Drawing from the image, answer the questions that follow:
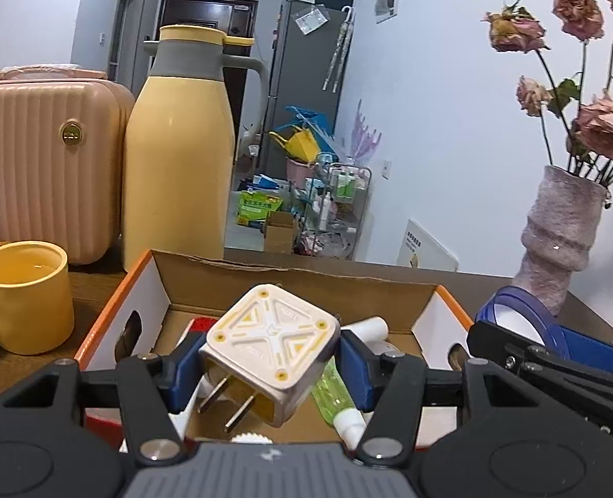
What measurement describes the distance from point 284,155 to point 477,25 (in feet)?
6.58

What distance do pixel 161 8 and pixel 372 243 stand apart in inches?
151.28

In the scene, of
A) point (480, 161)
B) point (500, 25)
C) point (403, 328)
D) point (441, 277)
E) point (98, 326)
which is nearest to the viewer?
point (98, 326)

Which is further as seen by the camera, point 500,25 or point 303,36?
point 303,36

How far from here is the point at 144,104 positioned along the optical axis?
0.38m

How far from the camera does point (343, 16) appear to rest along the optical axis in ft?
8.43

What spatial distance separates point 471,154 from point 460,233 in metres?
0.27

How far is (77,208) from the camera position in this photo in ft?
1.27

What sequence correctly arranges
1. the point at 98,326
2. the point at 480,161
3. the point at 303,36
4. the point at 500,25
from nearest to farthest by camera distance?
the point at 98,326 → the point at 500,25 → the point at 480,161 → the point at 303,36

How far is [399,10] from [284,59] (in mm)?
1157

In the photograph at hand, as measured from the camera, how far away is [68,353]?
0.960ft

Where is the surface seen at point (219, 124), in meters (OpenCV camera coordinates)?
(-0.098, -0.144, 0.415)

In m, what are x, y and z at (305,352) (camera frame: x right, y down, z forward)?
(0.000, 0.036, 0.129)

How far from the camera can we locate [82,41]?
2055 mm

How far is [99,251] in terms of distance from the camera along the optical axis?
0.42m

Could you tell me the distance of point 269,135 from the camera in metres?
2.81

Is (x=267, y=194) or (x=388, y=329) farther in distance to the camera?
(x=267, y=194)

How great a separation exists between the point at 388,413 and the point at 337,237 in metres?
2.11

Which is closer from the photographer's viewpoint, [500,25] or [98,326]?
[98,326]

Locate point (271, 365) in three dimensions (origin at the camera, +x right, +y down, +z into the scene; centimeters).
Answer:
(-1.1, 3.9, 12.3)

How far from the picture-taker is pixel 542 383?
0.11m

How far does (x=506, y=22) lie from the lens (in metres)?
0.32

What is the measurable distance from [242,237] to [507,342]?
98.47 inches
